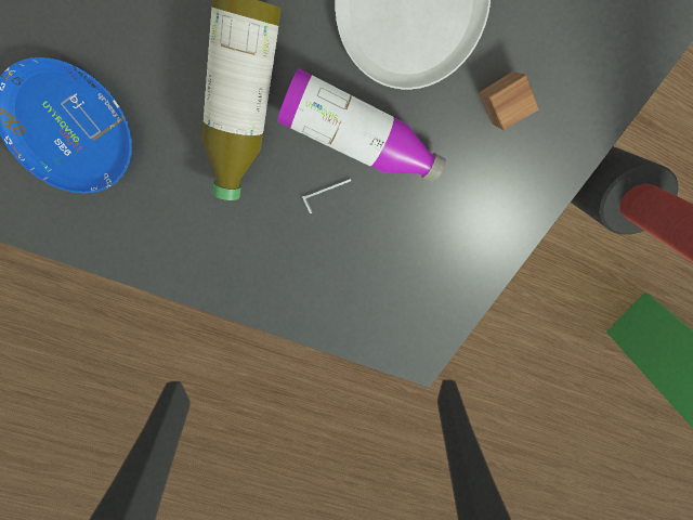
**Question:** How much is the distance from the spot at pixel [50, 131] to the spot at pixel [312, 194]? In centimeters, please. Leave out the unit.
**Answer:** 30.4

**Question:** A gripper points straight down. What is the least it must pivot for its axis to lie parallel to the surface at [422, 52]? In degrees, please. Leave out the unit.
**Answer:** 90

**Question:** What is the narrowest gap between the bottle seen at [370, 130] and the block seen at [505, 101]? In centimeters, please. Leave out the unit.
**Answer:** 6.4

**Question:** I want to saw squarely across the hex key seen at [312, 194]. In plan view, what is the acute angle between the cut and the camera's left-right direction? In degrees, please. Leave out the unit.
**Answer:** 69

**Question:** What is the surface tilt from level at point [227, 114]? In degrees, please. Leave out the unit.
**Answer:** 1

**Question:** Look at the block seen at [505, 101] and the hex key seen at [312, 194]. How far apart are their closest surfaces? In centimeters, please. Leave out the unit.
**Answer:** 17.0

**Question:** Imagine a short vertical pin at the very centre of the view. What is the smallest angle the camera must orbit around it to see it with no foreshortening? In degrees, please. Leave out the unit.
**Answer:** 61

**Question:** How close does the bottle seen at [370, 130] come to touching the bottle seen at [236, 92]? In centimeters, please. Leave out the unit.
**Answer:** 1.4

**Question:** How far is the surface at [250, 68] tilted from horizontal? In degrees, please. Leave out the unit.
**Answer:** 30

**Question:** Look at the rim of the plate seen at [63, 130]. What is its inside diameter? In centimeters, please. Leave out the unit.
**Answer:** 14.1

